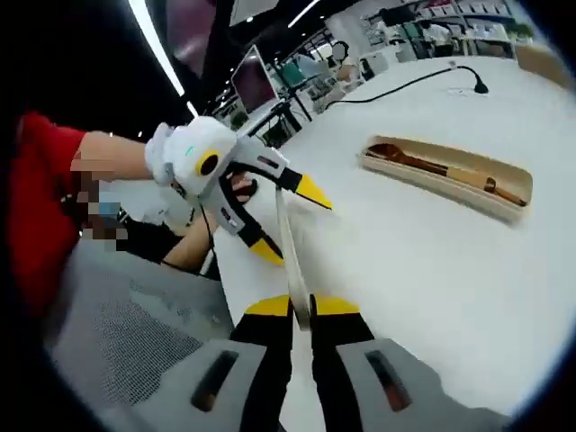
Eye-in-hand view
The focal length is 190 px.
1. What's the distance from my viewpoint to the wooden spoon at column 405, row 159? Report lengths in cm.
approx. 19.8 cm
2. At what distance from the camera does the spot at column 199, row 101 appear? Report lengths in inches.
approx. 141.4 in
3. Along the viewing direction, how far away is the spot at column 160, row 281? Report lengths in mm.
approx. 248 mm
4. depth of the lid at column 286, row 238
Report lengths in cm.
approx. 14.3 cm
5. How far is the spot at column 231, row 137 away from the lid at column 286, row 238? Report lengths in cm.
approx. 11.9 cm
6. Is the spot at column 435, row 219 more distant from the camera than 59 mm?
yes
